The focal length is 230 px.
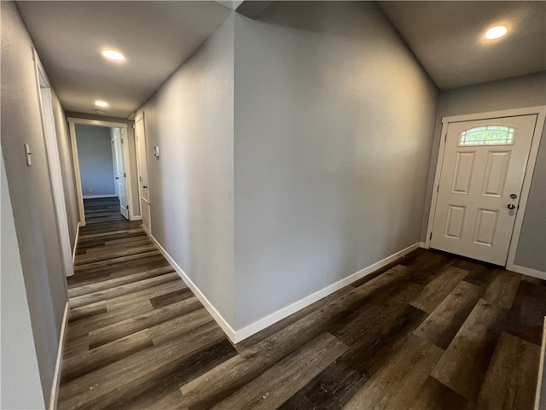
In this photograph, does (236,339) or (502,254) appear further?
(502,254)

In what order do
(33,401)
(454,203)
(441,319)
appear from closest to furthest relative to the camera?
1. (33,401)
2. (441,319)
3. (454,203)

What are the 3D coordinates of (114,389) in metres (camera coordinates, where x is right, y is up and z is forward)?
(-0.94, -1.10, 1.38)

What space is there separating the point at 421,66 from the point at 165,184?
11.6 feet

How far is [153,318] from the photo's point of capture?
2.02 m

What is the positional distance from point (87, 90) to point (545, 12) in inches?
189

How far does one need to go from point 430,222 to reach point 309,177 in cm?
285

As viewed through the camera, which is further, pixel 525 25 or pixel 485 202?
pixel 485 202

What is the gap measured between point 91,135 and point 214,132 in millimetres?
8264

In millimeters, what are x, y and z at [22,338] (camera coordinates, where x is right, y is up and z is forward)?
(-1071, -571, 993)

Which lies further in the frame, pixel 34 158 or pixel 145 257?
pixel 145 257

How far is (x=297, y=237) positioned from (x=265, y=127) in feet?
3.05

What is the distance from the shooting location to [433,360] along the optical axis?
1.64 m

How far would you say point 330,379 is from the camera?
1.48 meters

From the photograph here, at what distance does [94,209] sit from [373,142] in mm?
6970

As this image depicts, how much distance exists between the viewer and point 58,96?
3227mm

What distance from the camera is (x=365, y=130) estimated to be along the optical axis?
7.74 feet

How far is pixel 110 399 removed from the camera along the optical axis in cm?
133

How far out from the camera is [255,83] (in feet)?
5.05

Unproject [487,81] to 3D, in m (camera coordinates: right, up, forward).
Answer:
(2.79, 1.60, 3.02)

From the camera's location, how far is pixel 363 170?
2.43m

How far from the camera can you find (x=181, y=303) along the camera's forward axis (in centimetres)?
223

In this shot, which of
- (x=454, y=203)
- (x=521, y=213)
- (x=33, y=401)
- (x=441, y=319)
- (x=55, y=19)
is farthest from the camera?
(x=454, y=203)
